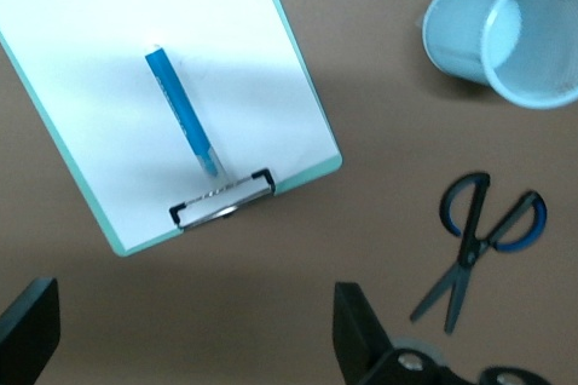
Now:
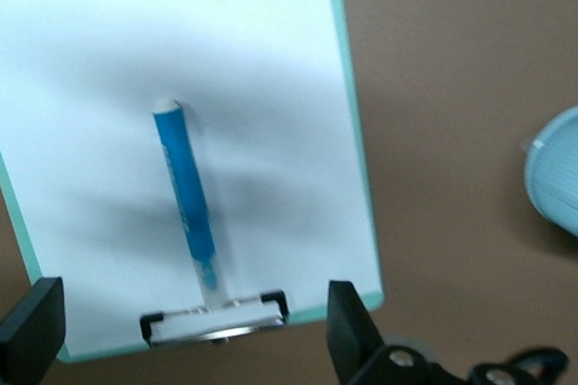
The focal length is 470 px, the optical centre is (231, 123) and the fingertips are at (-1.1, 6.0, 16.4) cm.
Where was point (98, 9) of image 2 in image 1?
out of view
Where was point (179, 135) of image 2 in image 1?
[165, 67]
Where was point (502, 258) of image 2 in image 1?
[421, 110]
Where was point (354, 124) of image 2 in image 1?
[289, 34]
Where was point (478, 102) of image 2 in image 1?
out of view
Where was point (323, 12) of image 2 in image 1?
out of view
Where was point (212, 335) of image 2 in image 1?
[222, 212]
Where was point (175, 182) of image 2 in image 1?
[170, 101]
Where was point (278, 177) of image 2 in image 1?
[243, 84]
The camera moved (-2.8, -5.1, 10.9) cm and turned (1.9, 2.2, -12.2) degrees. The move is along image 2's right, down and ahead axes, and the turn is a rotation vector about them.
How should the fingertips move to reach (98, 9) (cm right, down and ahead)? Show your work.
Same point in image 1: out of view, so can't triangulate
Depth by eye: about 26.5 cm
Right of the camera = (x - centre x) * depth / focal length = (98 - 231) * 26.5 / 470 = -7.5 cm
Down from the camera = (y - centre y) * depth / focal length = (9 - 123) * 26.5 / 470 = -6.4 cm
Offset = (right, down, depth) - fingertips = (-7.5, -6.4, 26.5) - (-1.1, 6.0, 16.4) = (-6.4, -12.4, 10.1) cm
Would the fingertips close on that exact spot? no
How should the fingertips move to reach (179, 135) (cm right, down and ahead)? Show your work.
Same point in image 1: (165, 67)
Lens distortion: small
Without the rotation = (165, 67) rotated by (-1.9, -2.2, 12.2) degrees = (159, 68)
Disparity in y = 68 - 135 = -67 px
Pixels from centre = 68 - 123 = -55 px
Depth = (focal length * move down - pixels from centre * move ahead) / disparity = (470 * (-5.1) - (-55) * 10.9) / (-67) = (-2397 - (-599.5)) / (-67) = -1797.5 / (-67) = 26.8 cm
Right of the camera = (x - centre x) * depth / focal length = (179 - 231) * 26.8 / 470 = -3.0 cm
Down from the camera = (y - centre y) * depth / focal length = (135 - 123) * 26.8 / 470 = 0.7 cm
Offset = (right, down, depth) - fingertips = (-3.0, 0.7, 26.8) - (-1.1, 6.0, 16.4) = (-1.9, -5.3, 10.4) cm
Would the fingertips close on that exact spot? no
